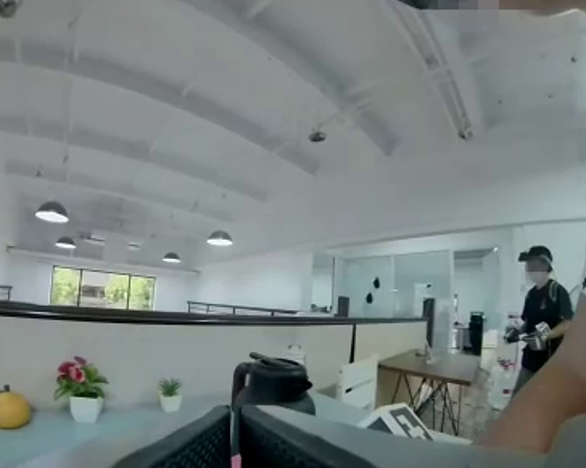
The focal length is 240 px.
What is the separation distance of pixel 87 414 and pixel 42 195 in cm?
577.0

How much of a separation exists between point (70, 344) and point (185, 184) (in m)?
4.750

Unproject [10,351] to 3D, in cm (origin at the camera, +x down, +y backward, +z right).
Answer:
(22.9, -25.8, -60.3)

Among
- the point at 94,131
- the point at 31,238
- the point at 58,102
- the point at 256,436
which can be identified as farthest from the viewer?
the point at 31,238

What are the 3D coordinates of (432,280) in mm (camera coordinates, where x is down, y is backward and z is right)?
(813, -4682, 2780)

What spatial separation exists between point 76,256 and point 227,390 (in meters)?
5.958

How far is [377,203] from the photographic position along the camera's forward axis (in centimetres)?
403.6

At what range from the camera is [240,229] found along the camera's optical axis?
19.602 feet

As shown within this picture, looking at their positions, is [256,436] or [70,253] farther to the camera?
[70,253]

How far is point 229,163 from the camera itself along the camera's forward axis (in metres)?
4.444

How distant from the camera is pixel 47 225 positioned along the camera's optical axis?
384.3 centimetres

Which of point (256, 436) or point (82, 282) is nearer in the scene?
point (256, 436)

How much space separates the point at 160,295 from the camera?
487.7 centimetres

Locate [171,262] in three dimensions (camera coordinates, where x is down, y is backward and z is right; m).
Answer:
(0.630, -5.328, -2.897)

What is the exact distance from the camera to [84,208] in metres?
4.165

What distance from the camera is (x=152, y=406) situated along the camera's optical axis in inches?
18.12

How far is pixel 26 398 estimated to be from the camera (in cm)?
24.8

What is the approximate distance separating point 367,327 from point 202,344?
1.125m

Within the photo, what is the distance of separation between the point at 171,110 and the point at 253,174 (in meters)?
2.077

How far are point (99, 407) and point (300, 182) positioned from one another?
506.9 centimetres

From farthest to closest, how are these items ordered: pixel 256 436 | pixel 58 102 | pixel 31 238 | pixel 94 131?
pixel 31 238 > pixel 94 131 > pixel 58 102 > pixel 256 436

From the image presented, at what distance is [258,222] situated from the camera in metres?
5.676
